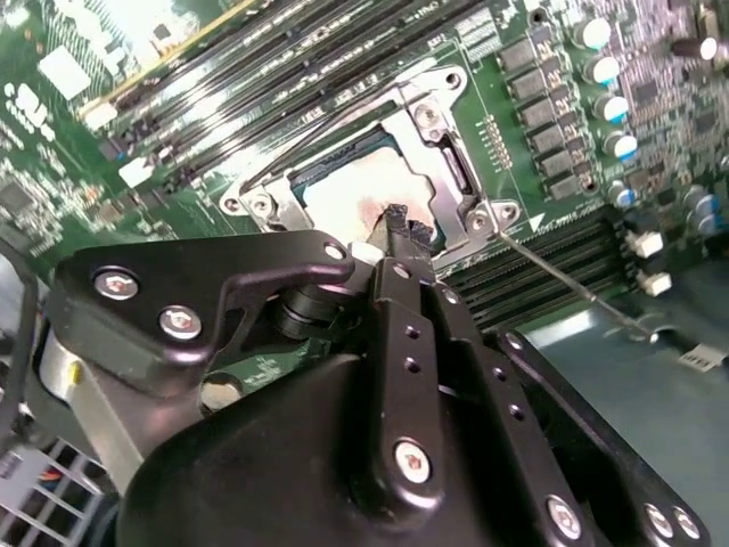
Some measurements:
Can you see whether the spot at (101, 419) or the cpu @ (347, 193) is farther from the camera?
cpu @ (347, 193)
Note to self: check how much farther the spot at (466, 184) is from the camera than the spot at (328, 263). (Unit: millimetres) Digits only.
61
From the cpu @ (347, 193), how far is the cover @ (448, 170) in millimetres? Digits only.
37
